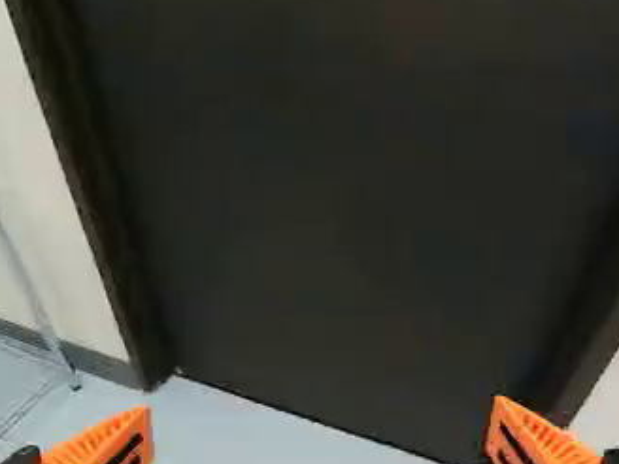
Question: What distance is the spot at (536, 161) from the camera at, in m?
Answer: 0.639

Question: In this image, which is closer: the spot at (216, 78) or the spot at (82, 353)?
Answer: spot at (216, 78)

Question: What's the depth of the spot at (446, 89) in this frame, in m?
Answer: 0.639

